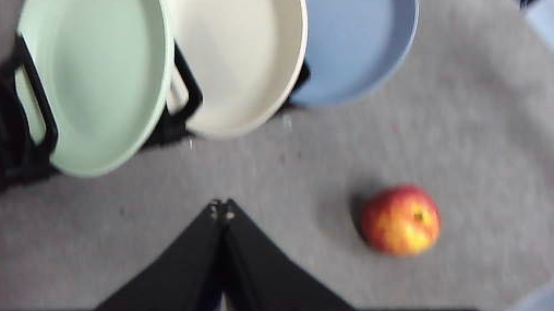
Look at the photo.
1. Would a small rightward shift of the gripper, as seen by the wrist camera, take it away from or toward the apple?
Toward.
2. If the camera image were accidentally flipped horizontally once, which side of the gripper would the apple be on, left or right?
Left.
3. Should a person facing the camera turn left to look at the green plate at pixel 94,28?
No.
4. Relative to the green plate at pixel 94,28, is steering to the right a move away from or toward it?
Away from.
